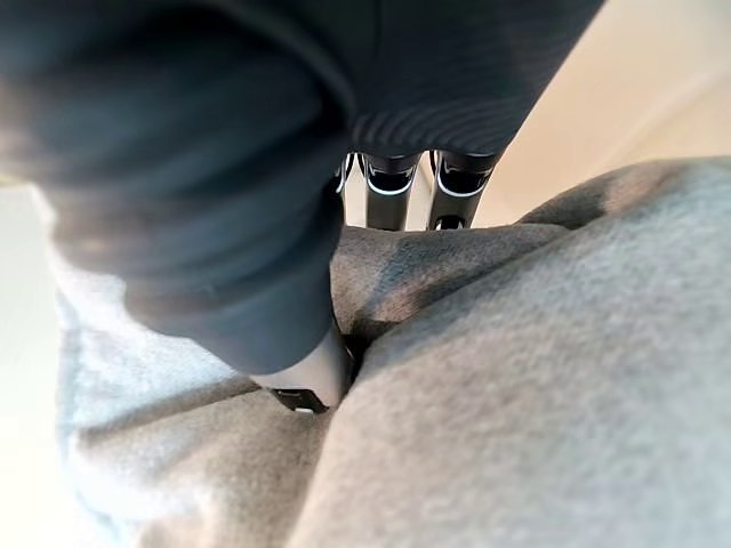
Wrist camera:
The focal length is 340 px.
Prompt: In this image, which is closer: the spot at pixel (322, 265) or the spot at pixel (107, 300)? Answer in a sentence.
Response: Of the spot at pixel (322, 265) and the spot at pixel (107, 300), the camera is closer to the spot at pixel (322, 265).

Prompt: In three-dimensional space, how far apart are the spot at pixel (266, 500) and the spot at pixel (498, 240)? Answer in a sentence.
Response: The Euclidean distance from the spot at pixel (266, 500) to the spot at pixel (498, 240) measures 0.092 meters.

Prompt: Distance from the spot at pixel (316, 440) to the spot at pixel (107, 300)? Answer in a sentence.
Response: From the spot at pixel (107, 300) to the spot at pixel (316, 440) it is 0.071 meters.

